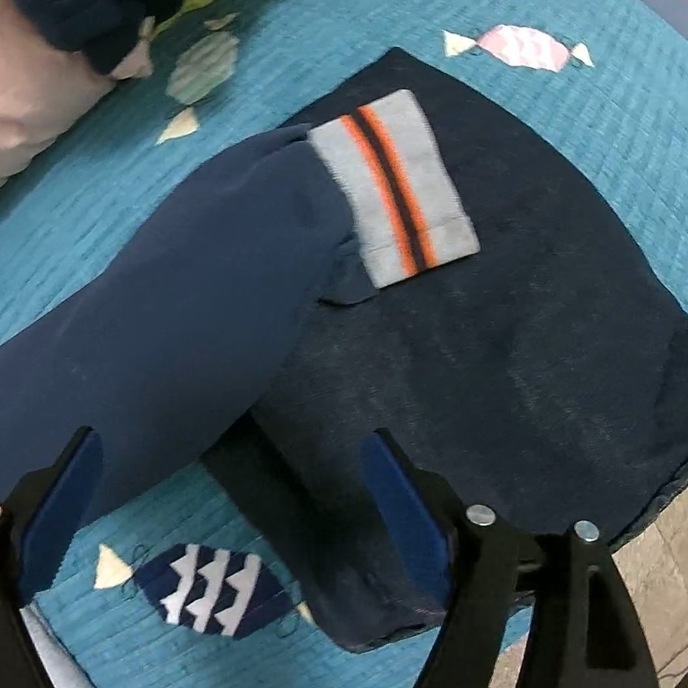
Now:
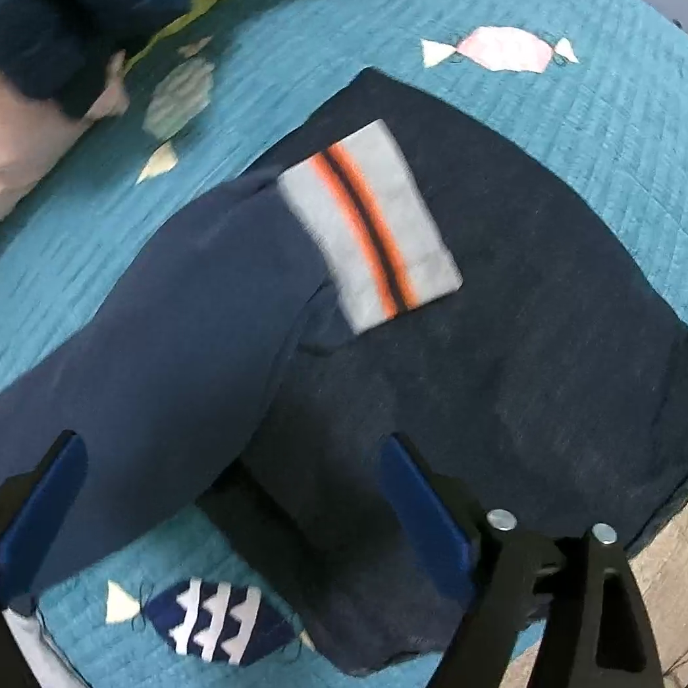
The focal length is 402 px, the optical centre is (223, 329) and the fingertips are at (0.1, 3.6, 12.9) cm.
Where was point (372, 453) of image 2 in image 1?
[382, 414]
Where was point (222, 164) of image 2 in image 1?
[244, 129]
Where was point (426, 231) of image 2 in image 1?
[448, 195]
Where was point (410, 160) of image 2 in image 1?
[434, 129]
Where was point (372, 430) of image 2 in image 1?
[385, 390]
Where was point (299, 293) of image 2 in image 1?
[323, 245]
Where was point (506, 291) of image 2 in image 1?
[521, 260]
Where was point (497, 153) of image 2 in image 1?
[515, 135]
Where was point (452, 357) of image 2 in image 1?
[467, 319]
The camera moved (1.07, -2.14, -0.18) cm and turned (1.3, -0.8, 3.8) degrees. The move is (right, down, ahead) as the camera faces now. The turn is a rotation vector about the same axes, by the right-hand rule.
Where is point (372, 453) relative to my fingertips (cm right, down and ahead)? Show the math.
Match in image 1: (382, 414)
Lens distortion: too large to triangulate
Depth: about 17.3 cm
Right of the camera: about 7.0 cm
Down from the camera: about 5.8 cm
From the fingertips = (right, down, depth) - fingertips = (7.0, 5.8, 17.3) - (0.1, 3.6, 12.9) = (6.9, 2.2, 4.4) cm
Would the fingertips close on that exact spot? no
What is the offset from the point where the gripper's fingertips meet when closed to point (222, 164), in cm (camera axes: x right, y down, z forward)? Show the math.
Match in image 1: (244, 129)
Lens distortion: too large to triangulate
Depth: about 26.4 cm
Right of the camera: about -0.1 cm
Down from the camera: about -11.6 cm
From the fingertips = (right, down, depth) - fingertips = (-0.1, -11.6, 26.4) - (0.1, 3.6, 12.9) = (-0.2, -15.2, 13.5) cm
Would the fingertips close on that exact spot? no
